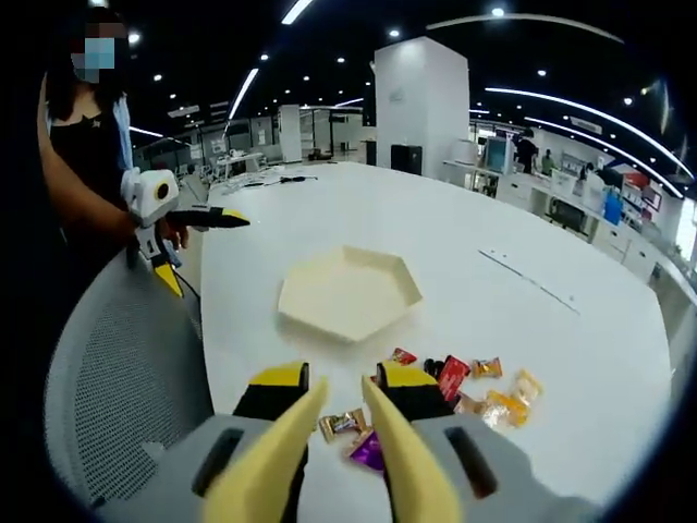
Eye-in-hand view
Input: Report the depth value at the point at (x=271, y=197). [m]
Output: The camera is 0.920 m from the point at (x=271, y=197).
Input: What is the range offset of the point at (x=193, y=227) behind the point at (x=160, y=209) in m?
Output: Roughly 0.073 m.
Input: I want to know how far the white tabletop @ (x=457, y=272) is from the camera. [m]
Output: The white tabletop @ (x=457, y=272) sits about 0.408 m away.
